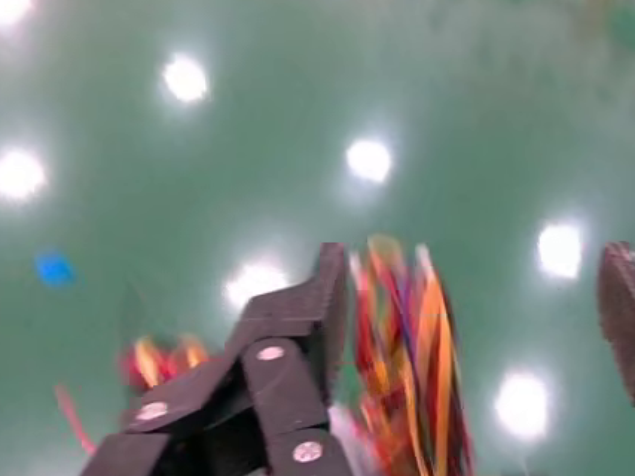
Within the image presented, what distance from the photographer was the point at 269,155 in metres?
2.077

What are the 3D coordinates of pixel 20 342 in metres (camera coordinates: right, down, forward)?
(-0.586, 0.211, 1.412)

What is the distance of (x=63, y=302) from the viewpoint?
150.8cm

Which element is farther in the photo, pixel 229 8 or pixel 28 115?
pixel 229 8

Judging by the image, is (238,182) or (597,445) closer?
(597,445)

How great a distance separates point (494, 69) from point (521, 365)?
1.763 meters

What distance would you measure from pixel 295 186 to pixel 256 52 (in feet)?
2.591

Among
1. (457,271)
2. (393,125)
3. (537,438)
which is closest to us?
(537,438)

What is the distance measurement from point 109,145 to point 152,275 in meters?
0.516

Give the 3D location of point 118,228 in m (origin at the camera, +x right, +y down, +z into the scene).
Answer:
(-0.481, -0.023, 1.708)

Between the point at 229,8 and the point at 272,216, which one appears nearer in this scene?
the point at 272,216

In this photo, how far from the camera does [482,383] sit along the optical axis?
5.153 feet

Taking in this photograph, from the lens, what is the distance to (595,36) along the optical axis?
3.586m

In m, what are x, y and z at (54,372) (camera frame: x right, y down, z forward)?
(-0.510, 0.267, 1.377)

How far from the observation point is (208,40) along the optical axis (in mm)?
2510

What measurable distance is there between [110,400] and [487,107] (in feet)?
6.326

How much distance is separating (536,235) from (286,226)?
844mm

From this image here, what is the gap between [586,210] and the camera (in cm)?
226.5

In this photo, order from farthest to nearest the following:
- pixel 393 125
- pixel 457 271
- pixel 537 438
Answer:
1. pixel 393 125
2. pixel 457 271
3. pixel 537 438

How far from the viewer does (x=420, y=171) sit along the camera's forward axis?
7.234ft

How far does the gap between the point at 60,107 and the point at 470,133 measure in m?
1.396

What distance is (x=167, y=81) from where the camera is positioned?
225.4cm

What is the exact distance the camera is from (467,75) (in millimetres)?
2847
